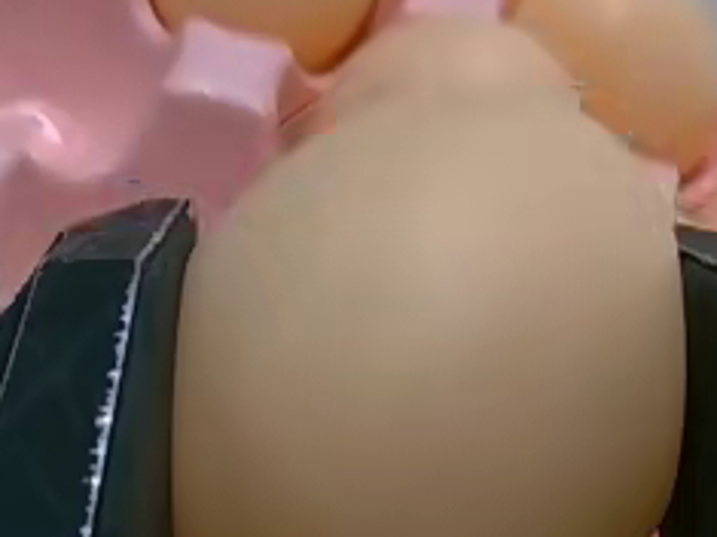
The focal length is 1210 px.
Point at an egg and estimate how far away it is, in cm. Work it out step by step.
Location: (428, 379)
Edge pixels: (175, 405), (681, 405)
Apparent size = 681 − 175 = 506 px
Physical size ≈ 3.5 cm
Depth = focal length × physical size ÷ apparent size = 1210 × 3.5 ÷ 506 = 8.4 cm
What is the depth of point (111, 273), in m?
0.082
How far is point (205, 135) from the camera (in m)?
0.179
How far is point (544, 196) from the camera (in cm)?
8.4
